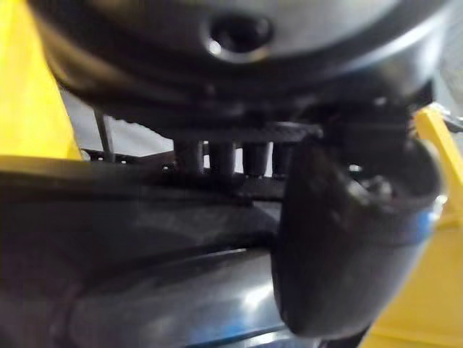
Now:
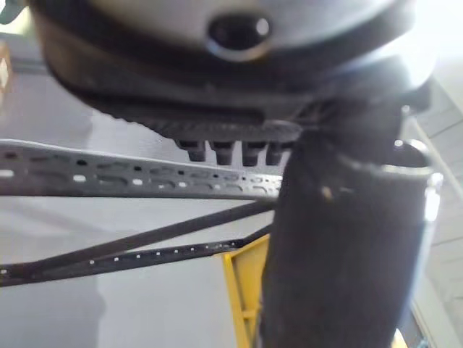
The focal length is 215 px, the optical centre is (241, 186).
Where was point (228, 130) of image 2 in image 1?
on the gripper
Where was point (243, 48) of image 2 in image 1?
moved
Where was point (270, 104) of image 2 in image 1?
on the gripper
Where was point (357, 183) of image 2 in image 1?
moved
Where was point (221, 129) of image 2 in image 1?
on the gripper
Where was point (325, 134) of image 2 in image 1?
on the gripper
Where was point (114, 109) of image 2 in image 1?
on the gripper
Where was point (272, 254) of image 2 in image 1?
on the gripper
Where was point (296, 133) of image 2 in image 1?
on the gripper
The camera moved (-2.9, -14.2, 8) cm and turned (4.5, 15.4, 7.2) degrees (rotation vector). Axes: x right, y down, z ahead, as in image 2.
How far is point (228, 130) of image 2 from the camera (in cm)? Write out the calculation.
Match in image 1: it moves with the camera, so can't triangulate
Depth by eye ≈ 6.4 cm
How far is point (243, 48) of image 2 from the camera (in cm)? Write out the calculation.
Match in image 1: it moved, so can't triangulate
Depth by eye ≈ 4.2 cm
